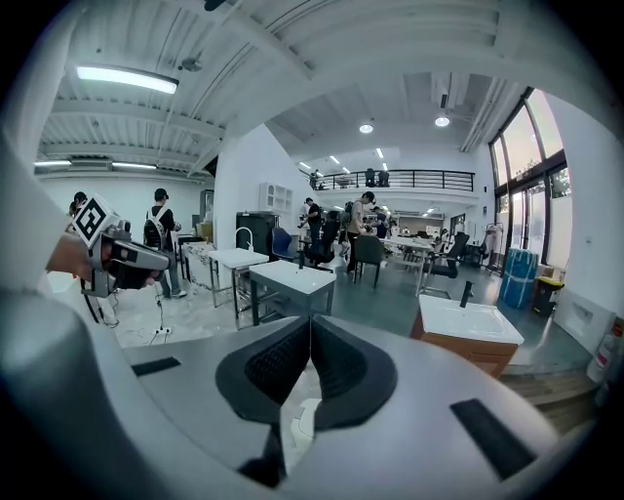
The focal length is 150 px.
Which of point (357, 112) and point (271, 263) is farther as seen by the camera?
point (357, 112)

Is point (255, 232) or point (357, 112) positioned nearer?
point (255, 232)

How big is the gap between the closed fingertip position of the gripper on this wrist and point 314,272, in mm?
1212

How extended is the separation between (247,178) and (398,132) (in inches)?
228.08

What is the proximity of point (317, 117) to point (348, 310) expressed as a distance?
255.27 inches

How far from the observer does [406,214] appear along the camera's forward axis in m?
5.511

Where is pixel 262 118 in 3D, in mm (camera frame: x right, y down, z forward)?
(-679, -1709, 1563)

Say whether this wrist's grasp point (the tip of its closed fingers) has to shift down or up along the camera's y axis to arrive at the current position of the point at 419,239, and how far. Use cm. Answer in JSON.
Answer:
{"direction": "up", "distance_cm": 14.4}

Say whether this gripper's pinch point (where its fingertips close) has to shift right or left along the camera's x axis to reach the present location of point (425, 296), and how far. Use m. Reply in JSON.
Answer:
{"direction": "right", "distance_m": 0.783}

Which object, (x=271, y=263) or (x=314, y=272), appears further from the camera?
(x=271, y=263)

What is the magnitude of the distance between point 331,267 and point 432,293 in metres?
1.973

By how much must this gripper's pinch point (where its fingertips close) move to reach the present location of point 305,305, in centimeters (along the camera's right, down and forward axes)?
(-4.5, 34.1, 83.7)

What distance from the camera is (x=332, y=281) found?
1181mm

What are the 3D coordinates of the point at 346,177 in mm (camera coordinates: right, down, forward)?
(1605, -3322, 6675)

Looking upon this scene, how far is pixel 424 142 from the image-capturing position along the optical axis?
4182 mm

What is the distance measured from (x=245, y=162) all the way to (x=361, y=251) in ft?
10.149

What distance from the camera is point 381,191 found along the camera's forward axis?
5.671 metres

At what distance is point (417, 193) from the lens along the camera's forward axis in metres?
4.930

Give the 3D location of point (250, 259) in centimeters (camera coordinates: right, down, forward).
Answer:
(-68.2, 14.3, 151.5)

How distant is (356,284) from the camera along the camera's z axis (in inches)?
89.03

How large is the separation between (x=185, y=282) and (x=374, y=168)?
7785mm

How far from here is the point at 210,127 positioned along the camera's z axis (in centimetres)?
179.1

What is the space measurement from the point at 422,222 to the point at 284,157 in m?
5.695

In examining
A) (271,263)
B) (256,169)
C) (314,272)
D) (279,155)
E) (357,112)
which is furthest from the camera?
(357,112)

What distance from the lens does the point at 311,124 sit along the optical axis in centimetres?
503.5

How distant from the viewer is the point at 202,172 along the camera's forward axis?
138.68 inches

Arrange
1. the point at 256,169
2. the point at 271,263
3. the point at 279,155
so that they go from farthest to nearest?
the point at 279,155 > the point at 256,169 > the point at 271,263
